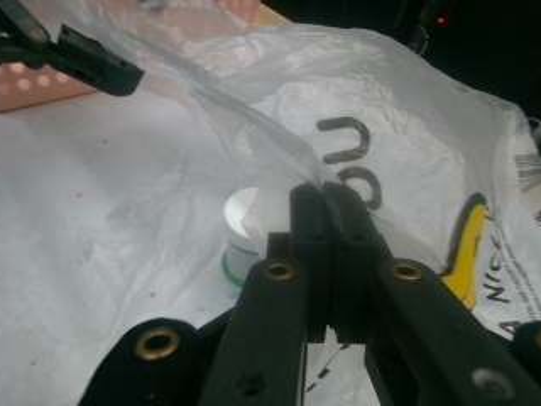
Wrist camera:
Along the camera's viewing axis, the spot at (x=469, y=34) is 1655 millimetres out.
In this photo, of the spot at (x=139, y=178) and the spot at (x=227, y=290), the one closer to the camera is the spot at (x=227, y=290).
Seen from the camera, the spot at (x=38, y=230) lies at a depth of 252 millimetres.
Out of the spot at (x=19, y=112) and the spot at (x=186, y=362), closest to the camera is the spot at (x=186, y=362).
